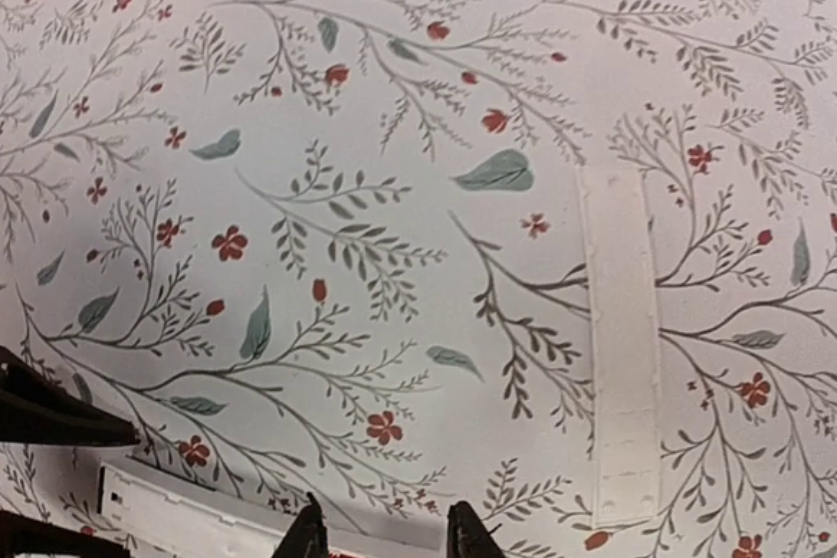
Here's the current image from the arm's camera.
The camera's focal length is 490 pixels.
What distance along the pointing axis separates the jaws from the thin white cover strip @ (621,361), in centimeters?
About 8.3 centimeters along the axis.

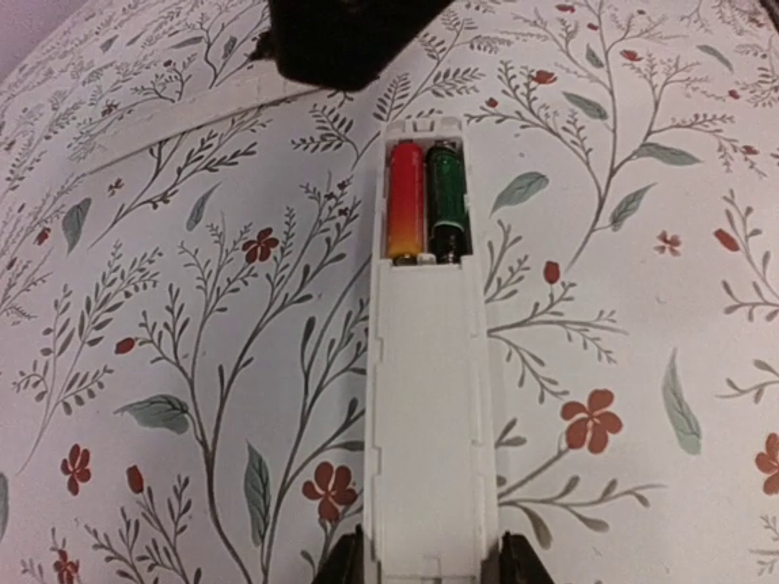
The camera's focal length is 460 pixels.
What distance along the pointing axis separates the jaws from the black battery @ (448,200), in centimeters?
About 6.8 centimeters along the axis.

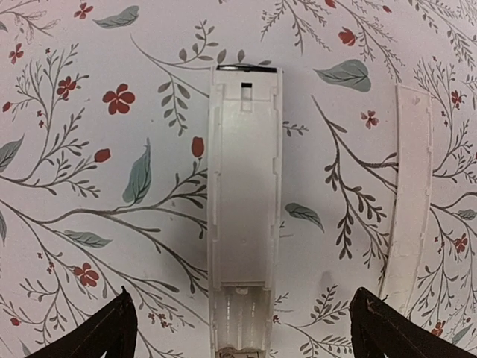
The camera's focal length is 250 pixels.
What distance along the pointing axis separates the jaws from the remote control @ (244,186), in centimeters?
About 2.4 centimeters along the axis.

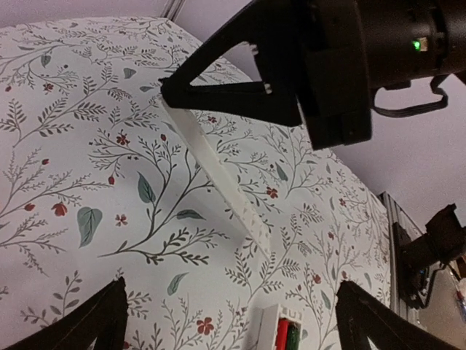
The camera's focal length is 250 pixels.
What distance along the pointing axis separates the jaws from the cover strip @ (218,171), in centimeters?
About 9.8 centimeters along the axis.

